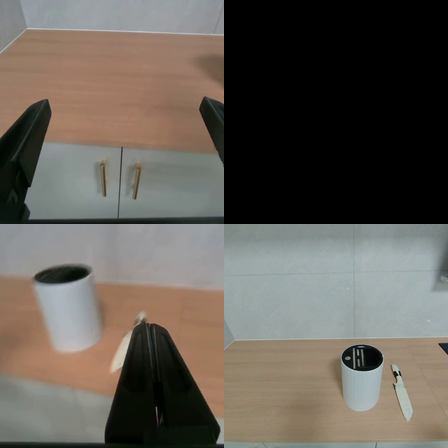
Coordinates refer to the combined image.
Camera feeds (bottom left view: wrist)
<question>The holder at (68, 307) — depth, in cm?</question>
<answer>45.7</answer>
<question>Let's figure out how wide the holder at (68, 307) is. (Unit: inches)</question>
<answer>5.3</answer>
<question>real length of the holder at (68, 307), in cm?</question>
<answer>22.7</answer>
